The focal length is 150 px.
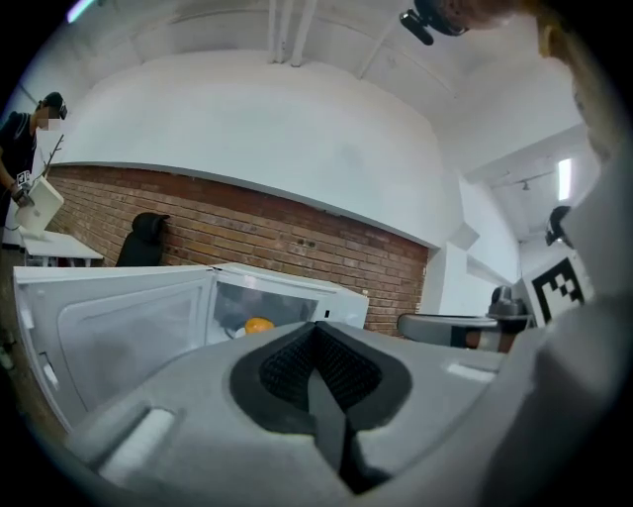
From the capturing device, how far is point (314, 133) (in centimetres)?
82.5

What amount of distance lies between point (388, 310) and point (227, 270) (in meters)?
1.116

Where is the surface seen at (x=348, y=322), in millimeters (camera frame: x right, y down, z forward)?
(86, 197, 387)

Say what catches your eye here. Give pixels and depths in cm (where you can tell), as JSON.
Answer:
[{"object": "open door", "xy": [110, 338]}, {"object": "food", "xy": [258, 326], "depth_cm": 38.8}]

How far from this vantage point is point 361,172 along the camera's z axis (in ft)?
2.919

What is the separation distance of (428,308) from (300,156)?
1.504 meters

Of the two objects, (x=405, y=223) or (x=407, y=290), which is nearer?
(x=405, y=223)

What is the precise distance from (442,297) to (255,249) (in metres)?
1.423

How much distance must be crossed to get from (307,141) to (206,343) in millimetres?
1089

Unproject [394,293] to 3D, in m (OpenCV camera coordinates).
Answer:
(0.596, 0.330, 1.066)

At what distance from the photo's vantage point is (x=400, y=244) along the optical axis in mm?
1109

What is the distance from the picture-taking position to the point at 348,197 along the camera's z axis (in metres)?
0.855

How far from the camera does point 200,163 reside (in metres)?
0.649

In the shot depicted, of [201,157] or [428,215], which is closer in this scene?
[201,157]

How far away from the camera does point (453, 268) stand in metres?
1.017

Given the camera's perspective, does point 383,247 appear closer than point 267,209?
No

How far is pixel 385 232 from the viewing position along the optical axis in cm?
107.4

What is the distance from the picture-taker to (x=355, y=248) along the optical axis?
100.0 centimetres
